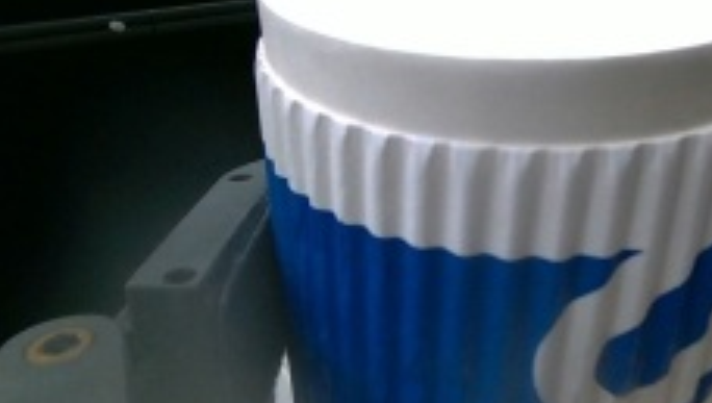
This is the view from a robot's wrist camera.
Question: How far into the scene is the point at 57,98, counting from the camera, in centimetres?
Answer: 116.5

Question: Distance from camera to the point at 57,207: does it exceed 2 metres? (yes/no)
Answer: no

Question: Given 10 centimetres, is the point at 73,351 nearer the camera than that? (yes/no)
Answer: yes

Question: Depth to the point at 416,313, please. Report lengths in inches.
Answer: 2.5

